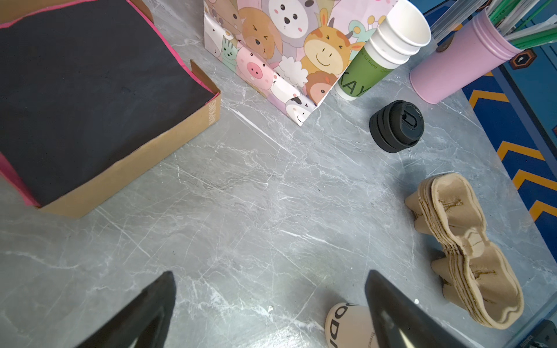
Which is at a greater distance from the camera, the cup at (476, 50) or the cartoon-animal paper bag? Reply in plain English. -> It's the cup.
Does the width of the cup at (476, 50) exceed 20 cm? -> no
